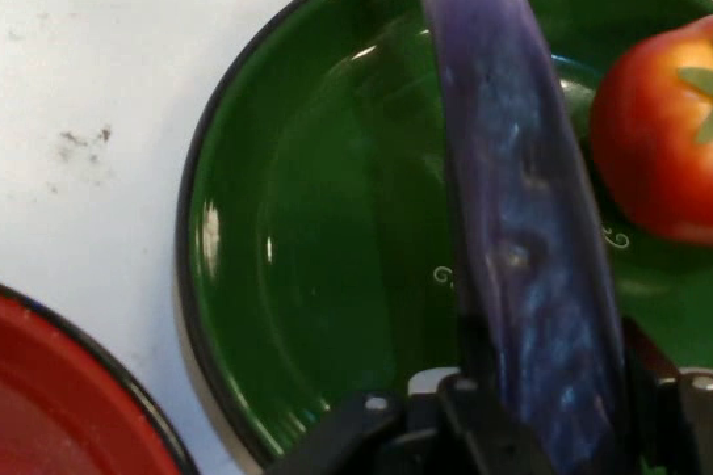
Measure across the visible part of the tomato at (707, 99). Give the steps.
True size ≈ 7.0 cm
Endpoints: (707, 17), (707, 243)
Size in pixels = 243 − 17 = 226 px
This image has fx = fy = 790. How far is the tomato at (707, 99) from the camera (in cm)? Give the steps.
Distance = focal length × true size ÷ size in pixels = 790 × 7.0 ÷ 226 = 24.5 cm
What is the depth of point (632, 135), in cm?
24.5
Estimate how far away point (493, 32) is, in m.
0.184
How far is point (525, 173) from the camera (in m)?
0.174
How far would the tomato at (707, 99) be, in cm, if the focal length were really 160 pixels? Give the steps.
Distance = focal length × true size ÷ size in pixels = 160 × 7.0 ÷ 226 = 5.0 cm
